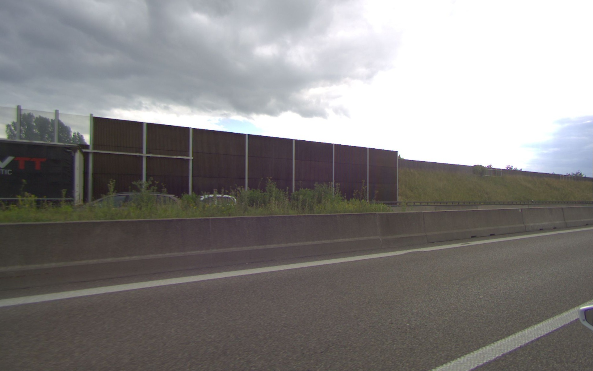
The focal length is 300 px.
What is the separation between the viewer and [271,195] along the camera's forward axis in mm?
9302

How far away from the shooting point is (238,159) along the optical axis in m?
27.8

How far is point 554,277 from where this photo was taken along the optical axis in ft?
18.3

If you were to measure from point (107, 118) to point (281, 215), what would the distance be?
21867mm

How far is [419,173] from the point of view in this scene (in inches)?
2167

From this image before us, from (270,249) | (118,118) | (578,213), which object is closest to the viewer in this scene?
(270,249)

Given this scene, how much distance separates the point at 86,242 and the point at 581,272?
29.4ft

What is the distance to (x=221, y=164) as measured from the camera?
27077mm

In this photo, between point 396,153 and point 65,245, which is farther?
point 396,153

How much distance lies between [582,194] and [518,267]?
98.2 metres

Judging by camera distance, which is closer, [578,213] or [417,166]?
[578,213]

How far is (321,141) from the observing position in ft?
107

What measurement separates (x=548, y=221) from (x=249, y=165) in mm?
21923

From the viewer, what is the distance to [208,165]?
26499 mm

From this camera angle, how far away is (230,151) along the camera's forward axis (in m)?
27.6

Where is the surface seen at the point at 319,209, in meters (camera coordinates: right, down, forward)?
(0.55, 0.54, 7.90)

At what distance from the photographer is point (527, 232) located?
11284 mm

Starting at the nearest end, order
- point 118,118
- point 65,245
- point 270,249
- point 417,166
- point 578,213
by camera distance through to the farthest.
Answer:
point 65,245
point 270,249
point 578,213
point 118,118
point 417,166

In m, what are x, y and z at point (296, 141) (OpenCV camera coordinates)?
(-0.24, -4.50, 31.07)

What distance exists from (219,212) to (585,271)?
7.53 meters

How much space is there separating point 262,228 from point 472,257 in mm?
4976

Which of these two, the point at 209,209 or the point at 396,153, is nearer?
the point at 209,209

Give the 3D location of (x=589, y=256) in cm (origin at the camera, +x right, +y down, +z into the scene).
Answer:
(701, 159, 735)
